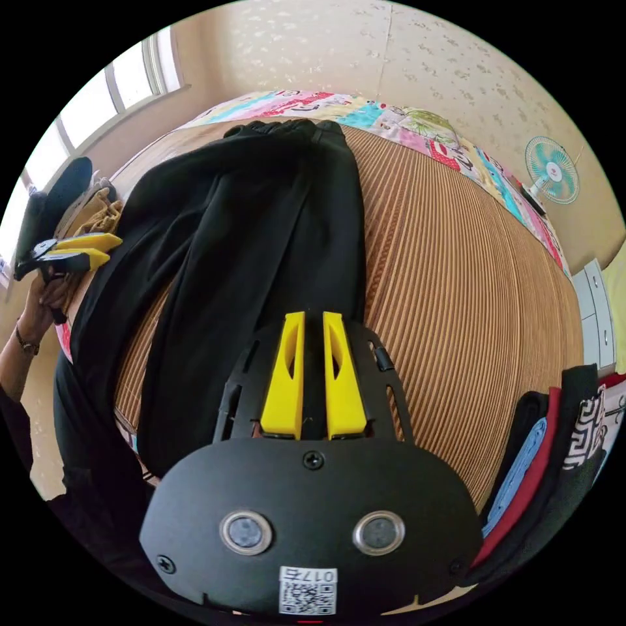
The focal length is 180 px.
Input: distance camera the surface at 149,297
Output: Approximately 14.0 cm.
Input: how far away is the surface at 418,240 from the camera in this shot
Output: Approximately 17.8 cm.
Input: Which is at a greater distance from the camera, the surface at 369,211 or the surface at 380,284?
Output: The surface at 369,211.
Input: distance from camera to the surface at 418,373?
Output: Approximately 13.6 cm.
